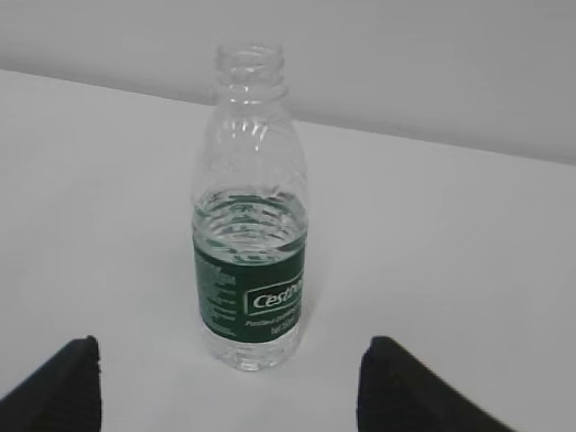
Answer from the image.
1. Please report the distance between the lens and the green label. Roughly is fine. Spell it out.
eleven inches
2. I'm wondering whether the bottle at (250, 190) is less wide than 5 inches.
yes
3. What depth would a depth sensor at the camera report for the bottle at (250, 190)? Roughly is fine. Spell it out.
ten inches
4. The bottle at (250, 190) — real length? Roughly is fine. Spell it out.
seven inches
